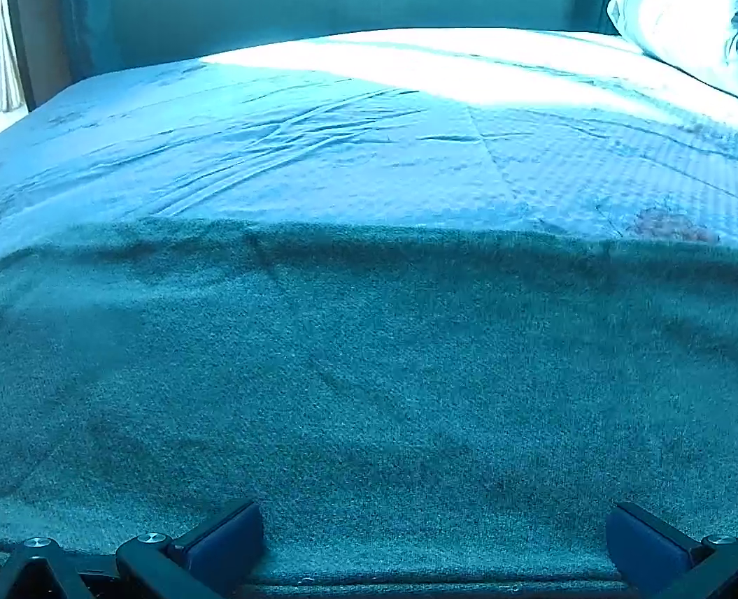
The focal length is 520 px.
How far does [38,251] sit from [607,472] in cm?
32.9

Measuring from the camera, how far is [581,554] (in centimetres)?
12.0

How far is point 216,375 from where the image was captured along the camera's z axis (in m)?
0.192

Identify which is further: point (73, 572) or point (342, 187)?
point (342, 187)

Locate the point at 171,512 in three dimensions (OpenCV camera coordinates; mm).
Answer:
(-63, 63, 145)

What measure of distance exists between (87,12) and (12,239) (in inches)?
55.58

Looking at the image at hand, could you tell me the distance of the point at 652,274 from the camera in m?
0.222

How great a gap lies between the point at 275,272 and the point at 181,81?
2.590ft

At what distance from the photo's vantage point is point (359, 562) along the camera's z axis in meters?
0.127

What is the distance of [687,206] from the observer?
28.7 centimetres

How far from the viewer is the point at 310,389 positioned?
0.601ft

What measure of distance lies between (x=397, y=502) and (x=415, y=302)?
3.73 inches

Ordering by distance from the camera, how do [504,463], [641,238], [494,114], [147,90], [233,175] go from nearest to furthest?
[504,463], [641,238], [233,175], [494,114], [147,90]

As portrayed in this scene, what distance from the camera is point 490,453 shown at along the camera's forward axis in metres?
0.153

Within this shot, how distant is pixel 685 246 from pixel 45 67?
2.005m

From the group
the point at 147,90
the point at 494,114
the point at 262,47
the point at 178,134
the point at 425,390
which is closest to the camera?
the point at 425,390

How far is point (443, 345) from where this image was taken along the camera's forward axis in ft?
0.641

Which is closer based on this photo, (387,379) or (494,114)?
(387,379)

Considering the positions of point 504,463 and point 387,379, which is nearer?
point 504,463

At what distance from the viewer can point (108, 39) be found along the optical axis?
1.407 meters

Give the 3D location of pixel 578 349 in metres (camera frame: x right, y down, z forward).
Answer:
(0.079, 0.018, 0.187)

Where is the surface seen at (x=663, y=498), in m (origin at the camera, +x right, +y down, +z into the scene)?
(0.088, 0.058, 0.131)

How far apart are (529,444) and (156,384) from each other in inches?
5.52
